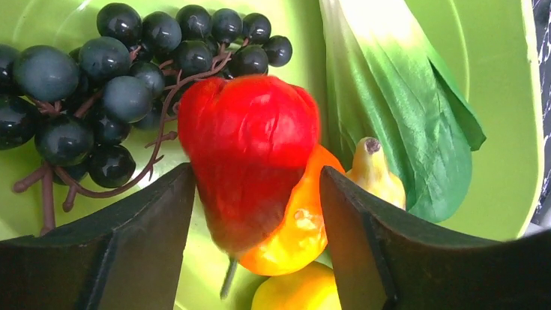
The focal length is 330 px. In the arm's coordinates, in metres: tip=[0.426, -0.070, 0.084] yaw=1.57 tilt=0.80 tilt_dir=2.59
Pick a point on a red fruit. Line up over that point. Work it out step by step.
Red fruit: at (247, 116)
Where the gripper would land: (255, 171)
Offset right in the picture ≈ -0.016 m
Offset up in the picture ≈ 0.030 m
Picture right, in the arm's axes = (cos(yaw), sin(yaw)) = (cos(1.57), sin(1.57)) = (0.001, 1.000)
Picture up, in the arm's axes = (-sin(yaw), cos(yaw)) = (-1.000, 0.001)
Move = offset right × picture right + offset up × picture up = -0.016 × (0.001, 1.000) + 0.030 × (-1.000, 0.001) = (-0.030, -0.016) m
New position = tip + move = (0.426, -0.070) + (-0.030, -0.016) = (0.396, -0.086) m
Distance to move = √((-0.030)² + (-0.016)²) = 0.034 m
Lined up before moving (within 0.02 m)? 0.034 ≥ 0.02, so no
